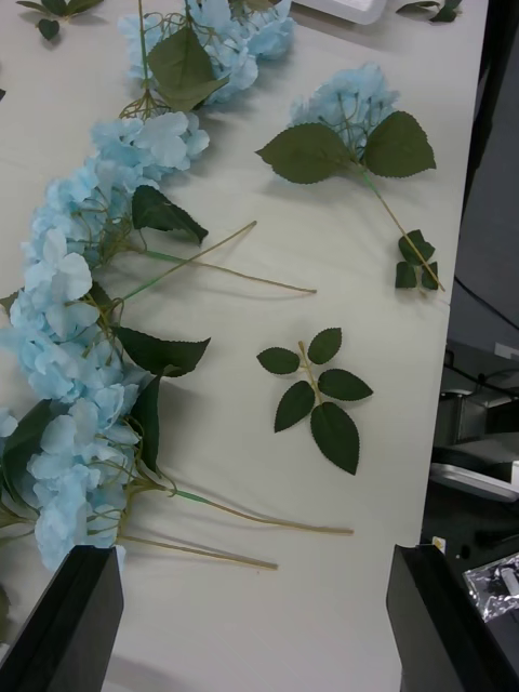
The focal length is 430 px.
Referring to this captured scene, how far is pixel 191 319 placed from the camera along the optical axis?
1.533 ft

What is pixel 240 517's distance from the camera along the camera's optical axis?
398 millimetres

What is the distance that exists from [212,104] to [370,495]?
1.800 feet

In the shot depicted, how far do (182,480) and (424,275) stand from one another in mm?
358

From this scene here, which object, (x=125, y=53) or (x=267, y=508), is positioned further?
(x=125, y=53)

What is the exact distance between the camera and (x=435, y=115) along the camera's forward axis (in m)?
0.641

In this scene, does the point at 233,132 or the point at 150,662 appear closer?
the point at 150,662

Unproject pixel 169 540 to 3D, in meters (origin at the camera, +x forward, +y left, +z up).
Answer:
(0.384, 0.080, -0.177)

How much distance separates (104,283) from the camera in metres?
0.471

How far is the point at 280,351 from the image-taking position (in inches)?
18.03

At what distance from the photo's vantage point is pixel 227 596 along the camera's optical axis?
373mm

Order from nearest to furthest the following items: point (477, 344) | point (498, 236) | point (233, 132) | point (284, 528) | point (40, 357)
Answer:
point (40, 357) → point (284, 528) → point (233, 132) → point (477, 344) → point (498, 236)

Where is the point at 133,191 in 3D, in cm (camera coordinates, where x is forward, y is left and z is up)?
(45.8, 13.4, 16.8)

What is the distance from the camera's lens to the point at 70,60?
59.4 cm

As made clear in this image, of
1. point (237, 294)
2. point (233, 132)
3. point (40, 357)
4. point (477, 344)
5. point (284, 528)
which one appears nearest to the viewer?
point (40, 357)

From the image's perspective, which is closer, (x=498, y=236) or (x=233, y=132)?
(x=233, y=132)

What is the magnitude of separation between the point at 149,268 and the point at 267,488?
27.3 centimetres

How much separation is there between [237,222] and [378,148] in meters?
0.204

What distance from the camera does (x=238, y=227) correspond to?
519mm

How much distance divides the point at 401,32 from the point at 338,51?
0.441 feet

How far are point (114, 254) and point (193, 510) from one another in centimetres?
28.0

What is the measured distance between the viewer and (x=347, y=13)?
2.190 feet

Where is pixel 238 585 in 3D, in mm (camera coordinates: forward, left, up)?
(377, 17, -215)
